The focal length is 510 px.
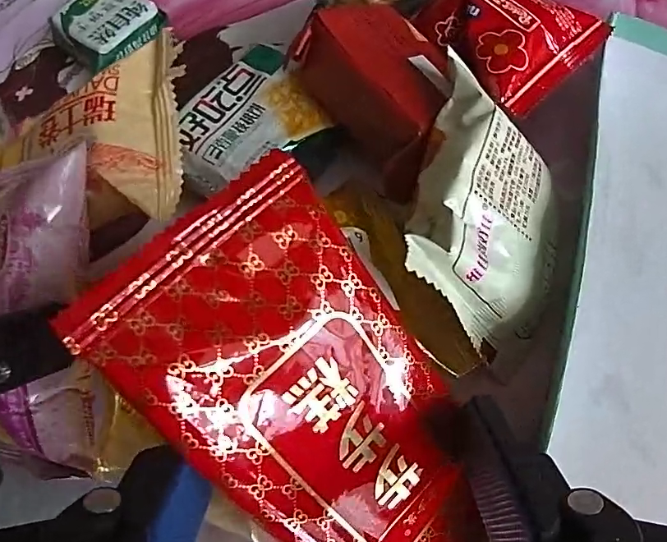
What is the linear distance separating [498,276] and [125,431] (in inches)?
4.41

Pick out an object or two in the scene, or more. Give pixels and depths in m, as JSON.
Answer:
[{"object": "red patterned pouch", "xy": [279, 356], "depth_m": 0.095}]

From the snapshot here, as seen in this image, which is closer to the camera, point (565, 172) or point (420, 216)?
point (420, 216)

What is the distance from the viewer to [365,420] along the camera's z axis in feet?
0.344

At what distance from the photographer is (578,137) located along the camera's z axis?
181mm

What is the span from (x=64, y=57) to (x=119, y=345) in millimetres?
242

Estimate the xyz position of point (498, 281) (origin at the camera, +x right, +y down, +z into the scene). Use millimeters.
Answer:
(44, 3, 131)

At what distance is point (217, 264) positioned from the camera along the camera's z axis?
0.091 metres

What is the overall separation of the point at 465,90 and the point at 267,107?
0.235 feet

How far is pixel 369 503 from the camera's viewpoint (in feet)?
0.344

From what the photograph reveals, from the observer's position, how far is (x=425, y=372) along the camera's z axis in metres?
0.113

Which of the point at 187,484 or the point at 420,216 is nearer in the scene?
the point at 187,484

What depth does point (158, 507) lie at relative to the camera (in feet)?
0.249

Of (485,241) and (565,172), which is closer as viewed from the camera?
(485,241)

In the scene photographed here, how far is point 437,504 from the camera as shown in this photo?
0.374 ft

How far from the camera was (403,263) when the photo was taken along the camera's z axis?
0.416 feet

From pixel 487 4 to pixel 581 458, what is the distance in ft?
0.509

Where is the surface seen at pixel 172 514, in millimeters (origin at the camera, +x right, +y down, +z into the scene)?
(-29, 43, 79)
